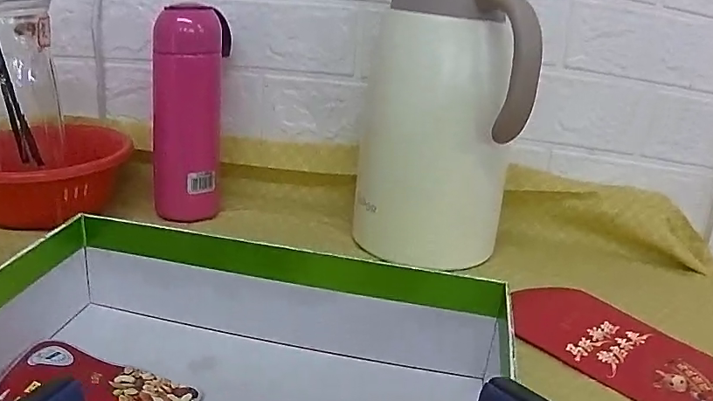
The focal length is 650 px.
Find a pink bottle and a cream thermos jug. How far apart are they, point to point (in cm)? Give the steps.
Pink bottle: at (192, 44), depth ≈ 55.7 cm
Cream thermos jug: at (454, 68), depth ≈ 48.6 cm
Offset in the image plane ≈ 21.6 cm
Depth offset = 55.7 - 48.6 = 7.1 cm
Total distance = √(offset in the image plane² + depth offset²) = √(21.6² + 7.1²) = 22.7 cm
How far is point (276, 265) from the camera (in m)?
0.397
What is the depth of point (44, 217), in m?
0.559
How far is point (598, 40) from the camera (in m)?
0.557
